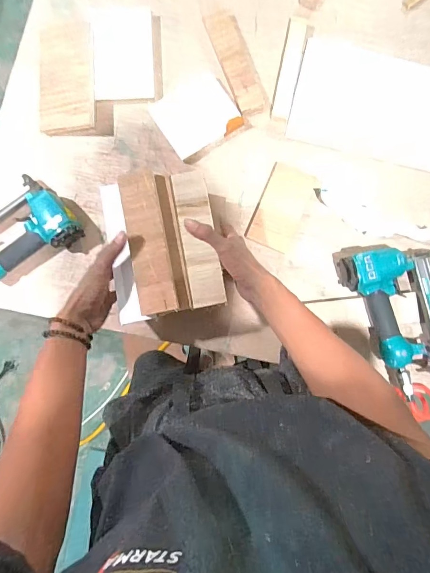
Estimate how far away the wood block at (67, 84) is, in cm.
63.6
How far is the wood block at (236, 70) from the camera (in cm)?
65.8
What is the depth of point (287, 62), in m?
0.665
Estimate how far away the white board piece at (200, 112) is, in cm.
64.9
